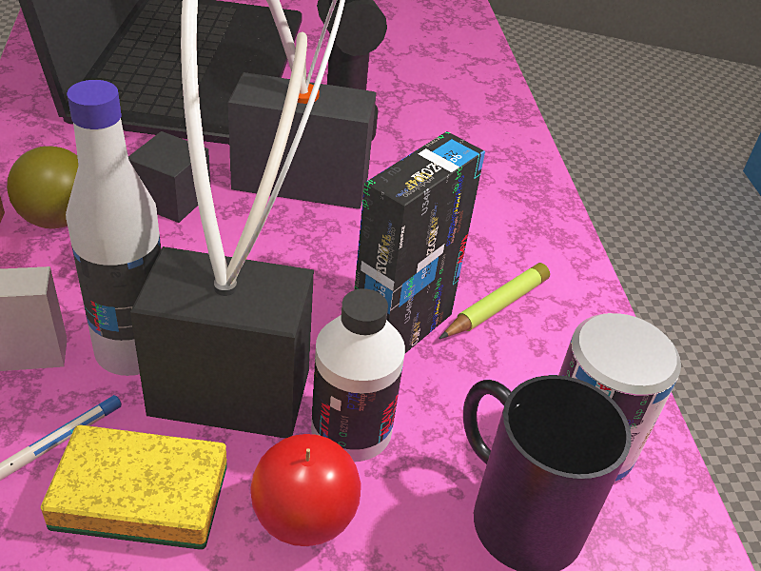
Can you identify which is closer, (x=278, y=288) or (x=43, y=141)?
(x=278, y=288)

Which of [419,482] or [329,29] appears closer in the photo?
[419,482]

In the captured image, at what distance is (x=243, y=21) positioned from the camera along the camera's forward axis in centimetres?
107.6

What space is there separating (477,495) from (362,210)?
0.716ft

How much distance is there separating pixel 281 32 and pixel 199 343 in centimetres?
30.2

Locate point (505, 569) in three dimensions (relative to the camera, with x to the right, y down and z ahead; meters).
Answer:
(0.083, 0.189, 0.570)

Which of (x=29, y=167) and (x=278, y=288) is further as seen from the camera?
(x=29, y=167)

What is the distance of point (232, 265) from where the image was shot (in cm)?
57.1

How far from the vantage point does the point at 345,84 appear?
869 mm

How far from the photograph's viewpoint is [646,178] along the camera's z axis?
242.5 cm

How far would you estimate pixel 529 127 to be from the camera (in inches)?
38.40

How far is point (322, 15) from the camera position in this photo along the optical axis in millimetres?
839

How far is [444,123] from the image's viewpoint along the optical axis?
967 mm

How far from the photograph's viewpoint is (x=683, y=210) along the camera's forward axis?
2.327m

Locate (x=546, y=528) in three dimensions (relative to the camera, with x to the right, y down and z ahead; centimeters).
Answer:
(10.3, 15.1, 53.1)

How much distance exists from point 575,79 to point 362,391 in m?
2.450

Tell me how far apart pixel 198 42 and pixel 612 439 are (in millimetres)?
718
